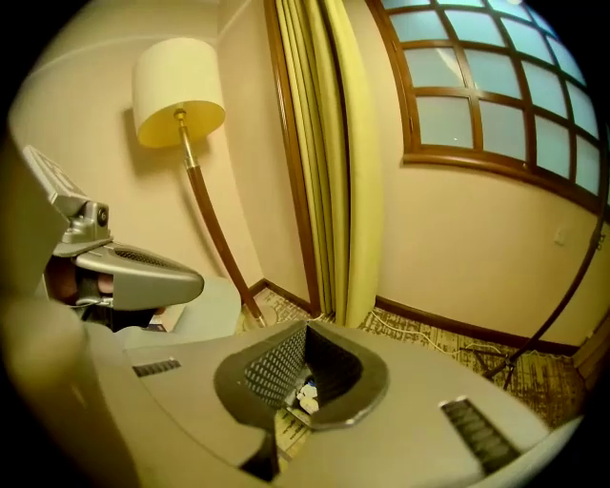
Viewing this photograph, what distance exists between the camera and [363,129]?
350 mm

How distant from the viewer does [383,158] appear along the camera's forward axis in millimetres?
549

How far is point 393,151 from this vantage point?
0.507 metres

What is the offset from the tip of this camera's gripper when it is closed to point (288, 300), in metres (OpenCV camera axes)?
(-0.143, 0.389, 1.026)

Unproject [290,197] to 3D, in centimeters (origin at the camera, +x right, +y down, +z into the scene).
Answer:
(-7.7, -23.1, 65.3)

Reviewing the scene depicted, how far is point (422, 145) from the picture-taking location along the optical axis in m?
0.426

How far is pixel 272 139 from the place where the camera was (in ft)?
1.836

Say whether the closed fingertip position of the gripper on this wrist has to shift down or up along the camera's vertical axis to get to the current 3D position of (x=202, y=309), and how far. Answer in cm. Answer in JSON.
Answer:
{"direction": "down", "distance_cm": 15.5}

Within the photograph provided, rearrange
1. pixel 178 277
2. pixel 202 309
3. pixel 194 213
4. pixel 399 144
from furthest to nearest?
1. pixel 194 213
2. pixel 399 144
3. pixel 202 309
4. pixel 178 277

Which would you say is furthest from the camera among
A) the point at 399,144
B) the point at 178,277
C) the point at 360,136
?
the point at 399,144

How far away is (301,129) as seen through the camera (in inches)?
18.85

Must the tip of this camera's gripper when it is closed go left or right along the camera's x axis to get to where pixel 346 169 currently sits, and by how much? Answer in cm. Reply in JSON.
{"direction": "right", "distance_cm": 14.4}

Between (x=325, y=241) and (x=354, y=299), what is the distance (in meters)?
0.321

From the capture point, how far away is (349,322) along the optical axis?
2.496 feet

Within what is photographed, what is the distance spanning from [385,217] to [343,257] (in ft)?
1.034

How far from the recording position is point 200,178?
522mm

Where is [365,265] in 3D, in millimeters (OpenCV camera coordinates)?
(252, 80, 587)

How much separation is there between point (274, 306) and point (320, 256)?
25.28 inches

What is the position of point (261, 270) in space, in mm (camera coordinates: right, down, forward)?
(-408, 212, 1261)

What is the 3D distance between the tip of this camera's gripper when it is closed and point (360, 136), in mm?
486

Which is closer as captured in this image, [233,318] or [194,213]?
[233,318]

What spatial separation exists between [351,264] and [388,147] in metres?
0.549

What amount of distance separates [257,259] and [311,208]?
0.785 m

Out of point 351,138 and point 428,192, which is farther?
point 428,192

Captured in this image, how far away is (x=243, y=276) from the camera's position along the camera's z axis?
44.61 inches

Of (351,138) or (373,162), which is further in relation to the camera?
(373,162)

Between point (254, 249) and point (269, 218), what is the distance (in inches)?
17.08
